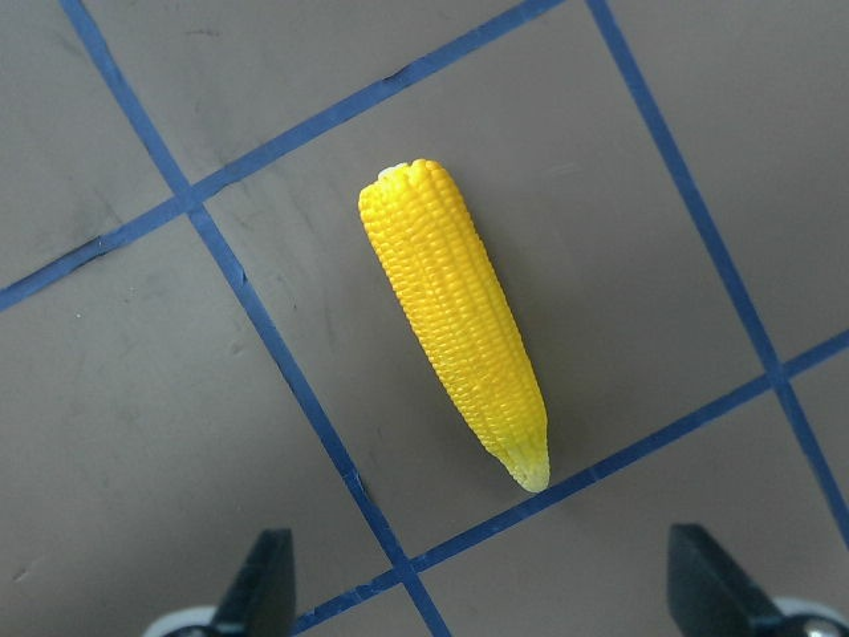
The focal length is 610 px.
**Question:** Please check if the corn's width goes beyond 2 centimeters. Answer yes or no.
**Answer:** yes

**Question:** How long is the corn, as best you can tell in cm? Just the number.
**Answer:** 18.3

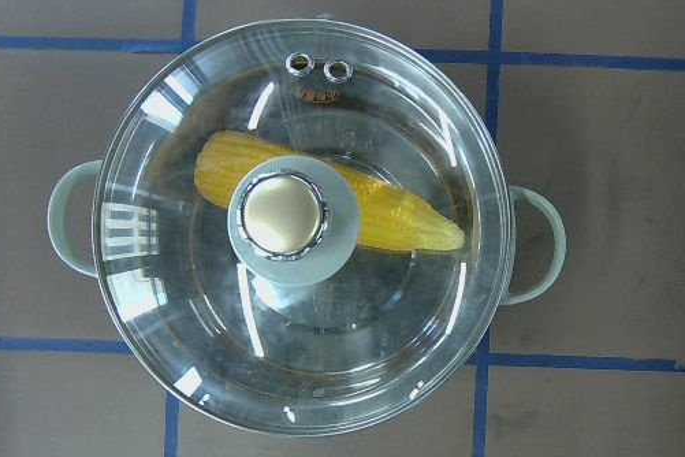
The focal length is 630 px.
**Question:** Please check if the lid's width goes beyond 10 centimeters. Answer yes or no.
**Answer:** yes

